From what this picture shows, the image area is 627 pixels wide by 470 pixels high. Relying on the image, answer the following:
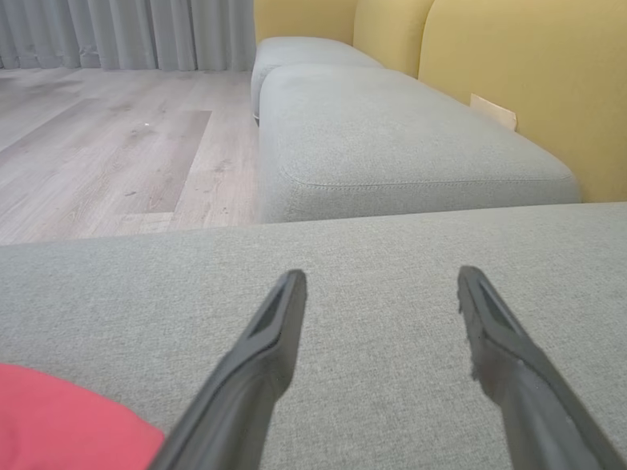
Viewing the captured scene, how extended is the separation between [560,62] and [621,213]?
1.547 feet

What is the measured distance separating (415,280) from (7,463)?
0.793ft

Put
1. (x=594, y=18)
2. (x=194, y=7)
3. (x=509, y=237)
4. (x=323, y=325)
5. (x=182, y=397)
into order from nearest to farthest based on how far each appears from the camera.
(x=182, y=397)
(x=323, y=325)
(x=509, y=237)
(x=594, y=18)
(x=194, y=7)

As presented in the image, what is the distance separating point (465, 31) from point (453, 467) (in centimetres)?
126.6

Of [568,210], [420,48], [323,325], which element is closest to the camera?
[323,325]

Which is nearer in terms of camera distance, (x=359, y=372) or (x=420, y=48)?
(x=359, y=372)

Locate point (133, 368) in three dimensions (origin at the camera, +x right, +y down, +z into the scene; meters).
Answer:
(-0.100, 0.075, 0.234)

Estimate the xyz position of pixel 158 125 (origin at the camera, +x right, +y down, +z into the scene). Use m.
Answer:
(-0.718, -0.518, 1.995)

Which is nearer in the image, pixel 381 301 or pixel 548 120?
pixel 381 301

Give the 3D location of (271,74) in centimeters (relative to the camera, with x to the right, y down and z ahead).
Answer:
(-14.2, -55.8, 141.0)

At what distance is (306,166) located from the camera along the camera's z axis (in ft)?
2.03

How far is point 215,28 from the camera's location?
3300mm

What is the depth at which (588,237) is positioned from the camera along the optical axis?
1.147ft

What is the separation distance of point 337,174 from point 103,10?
3395mm

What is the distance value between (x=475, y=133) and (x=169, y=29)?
321.4 cm

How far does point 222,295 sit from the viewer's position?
288 mm

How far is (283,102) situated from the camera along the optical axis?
3.192 ft

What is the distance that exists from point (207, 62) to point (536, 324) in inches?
143.55

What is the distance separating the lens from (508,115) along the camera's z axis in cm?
90.8

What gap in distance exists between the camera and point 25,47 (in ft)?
10.63

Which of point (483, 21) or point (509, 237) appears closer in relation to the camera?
point (509, 237)

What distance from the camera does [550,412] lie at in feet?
0.18

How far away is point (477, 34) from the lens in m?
1.06
